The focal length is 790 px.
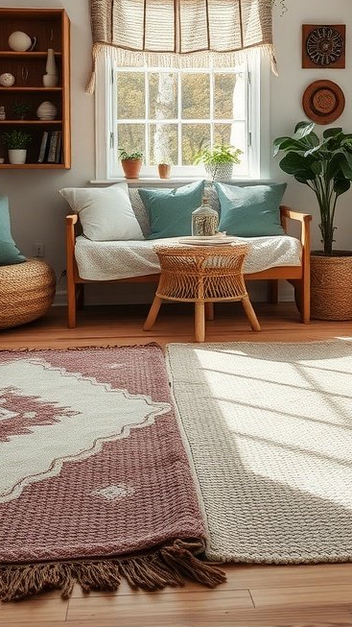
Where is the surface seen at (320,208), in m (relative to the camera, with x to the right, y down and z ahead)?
(0.97, -0.70, 5.25)

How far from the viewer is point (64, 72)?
5042 millimetres

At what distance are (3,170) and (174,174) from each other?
118 centimetres

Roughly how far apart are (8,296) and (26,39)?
5.87 feet

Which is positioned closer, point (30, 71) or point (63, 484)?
point (63, 484)

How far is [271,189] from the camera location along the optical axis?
520 centimetres

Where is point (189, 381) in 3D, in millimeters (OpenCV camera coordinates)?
(59, 295, 3481)

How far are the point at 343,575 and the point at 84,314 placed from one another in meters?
3.53

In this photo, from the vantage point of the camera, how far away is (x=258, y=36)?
17.4ft

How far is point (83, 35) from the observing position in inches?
208

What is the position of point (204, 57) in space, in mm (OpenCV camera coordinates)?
(200, -1777, 5374)

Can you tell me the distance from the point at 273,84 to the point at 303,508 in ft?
12.7

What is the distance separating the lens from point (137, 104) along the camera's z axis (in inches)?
217

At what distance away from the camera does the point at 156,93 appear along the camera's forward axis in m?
5.51

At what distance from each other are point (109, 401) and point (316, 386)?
35.2 inches

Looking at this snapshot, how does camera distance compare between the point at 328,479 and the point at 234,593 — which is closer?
the point at 234,593

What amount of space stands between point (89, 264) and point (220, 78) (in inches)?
72.2

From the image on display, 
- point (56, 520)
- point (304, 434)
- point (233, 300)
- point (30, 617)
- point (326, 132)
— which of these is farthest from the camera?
point (326, 132)

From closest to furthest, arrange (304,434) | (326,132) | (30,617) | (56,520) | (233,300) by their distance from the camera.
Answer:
(30,617)
(56,520)
(304,434)
(233,300)
(326,132)

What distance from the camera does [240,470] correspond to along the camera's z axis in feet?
8.03

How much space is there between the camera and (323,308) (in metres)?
5.03

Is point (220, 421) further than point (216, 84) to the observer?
No

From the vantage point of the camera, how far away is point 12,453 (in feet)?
8.52
